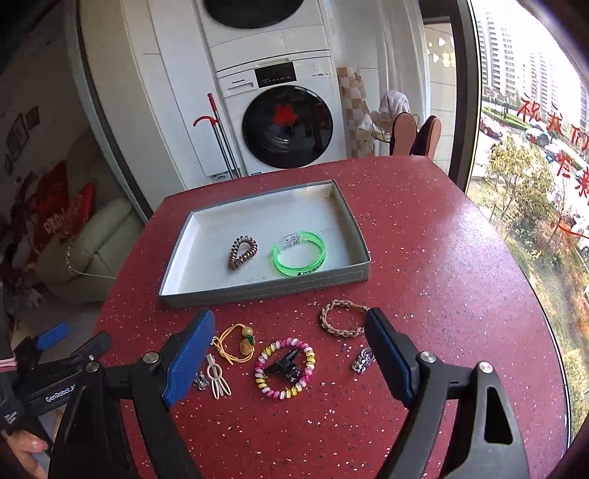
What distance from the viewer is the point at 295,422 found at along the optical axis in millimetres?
178

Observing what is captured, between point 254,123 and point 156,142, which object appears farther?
point 254,123

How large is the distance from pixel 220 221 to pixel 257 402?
338 mm

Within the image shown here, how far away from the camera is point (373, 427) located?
158 millimetres

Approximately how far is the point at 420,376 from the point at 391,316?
0.192m

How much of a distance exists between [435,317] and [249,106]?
3.953ft

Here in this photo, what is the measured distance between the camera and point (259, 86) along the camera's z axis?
924mm

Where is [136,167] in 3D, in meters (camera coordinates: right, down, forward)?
(-0.767, -0.425, 0.896)

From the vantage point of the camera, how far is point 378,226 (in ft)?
1.135

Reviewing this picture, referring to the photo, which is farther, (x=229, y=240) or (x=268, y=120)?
(x=268, y=120)

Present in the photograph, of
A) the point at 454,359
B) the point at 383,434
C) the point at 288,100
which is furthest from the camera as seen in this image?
the point at 288,100

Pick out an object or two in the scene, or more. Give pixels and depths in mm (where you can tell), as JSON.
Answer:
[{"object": "grey tray", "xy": [264, 289], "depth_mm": 276}, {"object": "red bench", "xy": [441, 258], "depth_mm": 275}, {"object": "big window", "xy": [526, 154]}, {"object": "table", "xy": [441, 276], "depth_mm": 256}]

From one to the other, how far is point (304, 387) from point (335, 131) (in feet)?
4.132

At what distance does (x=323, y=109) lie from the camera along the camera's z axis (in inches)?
40.44

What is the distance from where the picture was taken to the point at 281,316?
10.63 inches

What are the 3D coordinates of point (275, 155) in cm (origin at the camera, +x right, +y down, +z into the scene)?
(-7.7, -55.2, 122.0)

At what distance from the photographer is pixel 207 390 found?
21.4 centimetres

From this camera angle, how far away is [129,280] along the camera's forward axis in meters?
0.378
